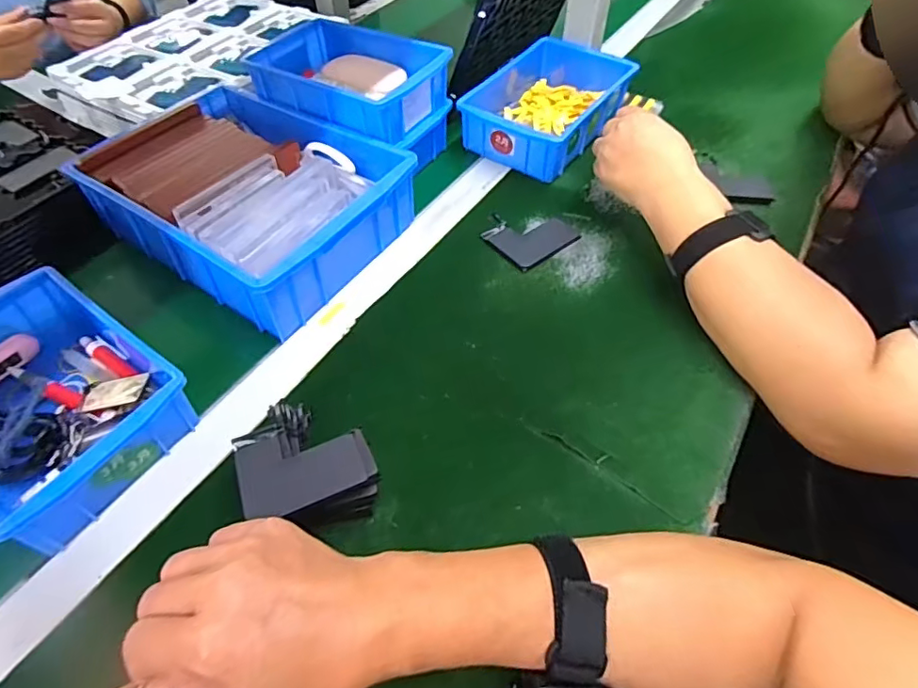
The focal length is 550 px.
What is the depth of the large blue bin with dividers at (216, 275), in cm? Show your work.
Opposite edges: (103, 142), (336, 294)
Actual size ≈ 27.5 cm
Size in pixels = √((336 - 103)² + (294 - 142)²) = 278 px
Distance = focal length · actual size / size in pixels = 550 · 27.5 / 278 = 54.4 cm
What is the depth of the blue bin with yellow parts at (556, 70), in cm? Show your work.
Opposite edges: (461, 142), (638, 67)
Actual size ≈ 23.0 cm
Size in pixels = √((638 - 461)² + (142 - 67)²) = 192 px
Distance = focal length · actual size / size in pixels = 550 · 23.0 / 192 = 65.9 cm
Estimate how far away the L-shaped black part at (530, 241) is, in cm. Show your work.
Opposite edges: (480, 235), (581, 235)
Actual size ≈ 10.2 cm
Size in pixels = 581 - 480 = 101 px
Distance = focal length · actual size / size in pixels = 550 · 10.2 / 101 = 55.5 cm
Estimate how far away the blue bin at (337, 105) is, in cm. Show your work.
Opposite edges: (249, 56), (450, 104)
Actual size ≈ 22.6 cm
Size in pixels = √((450 - 249)² + (104 - 56)²) = 207 px
Distance = focal length · actual size / size in pixels = 550 · 22.6 / 207 = 60.0 cm
